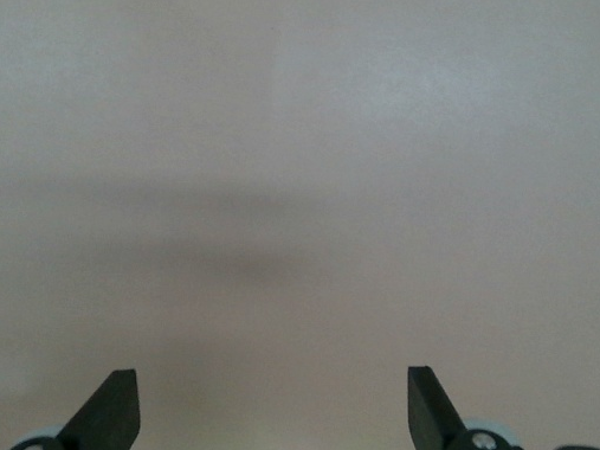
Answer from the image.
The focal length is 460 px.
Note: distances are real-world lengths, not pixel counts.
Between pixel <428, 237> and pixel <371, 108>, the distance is 194 millimeters.
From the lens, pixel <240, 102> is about 618 millimeters away.
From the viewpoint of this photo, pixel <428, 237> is 633 millimeters away.
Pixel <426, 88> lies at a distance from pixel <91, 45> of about 459 millimeters.
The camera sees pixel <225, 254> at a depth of 663 millimeters.
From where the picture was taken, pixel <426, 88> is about 593 millimeters away.
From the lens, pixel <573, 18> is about 559 millimeters away.
